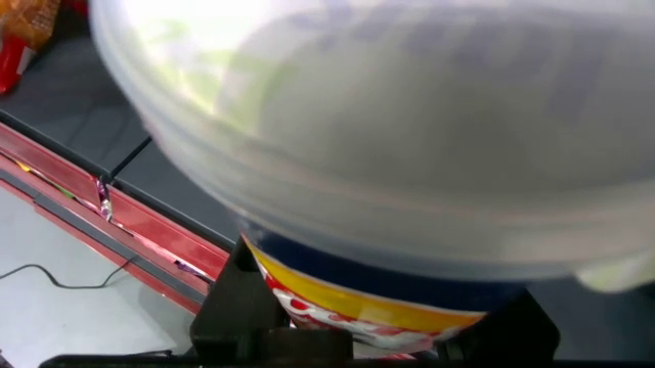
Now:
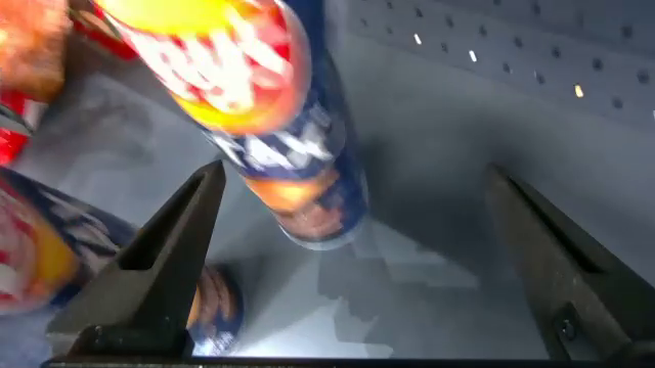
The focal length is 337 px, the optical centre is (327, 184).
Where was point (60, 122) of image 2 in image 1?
[52, 66]
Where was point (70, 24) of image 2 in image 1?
out of view
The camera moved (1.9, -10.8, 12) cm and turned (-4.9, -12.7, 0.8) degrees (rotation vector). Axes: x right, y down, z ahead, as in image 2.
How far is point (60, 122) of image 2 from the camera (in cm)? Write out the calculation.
Same point in image 1: (52, 66)
Lens distortion: small
Without the rotation = (52, 66) rotated by (4.9, 12.7, -0.8) degrees = (151, 54)
Disparity in x = 151 - 60 = 91 px
Pixels from centre = 151 - 327 = -176 px
Depth = (focal length × move right - pixels from centre × move ahead) / disparity = (337 × 1.9 - (-176) × 12) / 91 = (640.3 - (-2112)) / 91 = 2752.3 / 91 = 30.2 cm
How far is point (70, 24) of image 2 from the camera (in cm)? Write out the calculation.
Same point in image 1: out of view, so can't triangulate
Estimated depth ≈ 33.1 cm
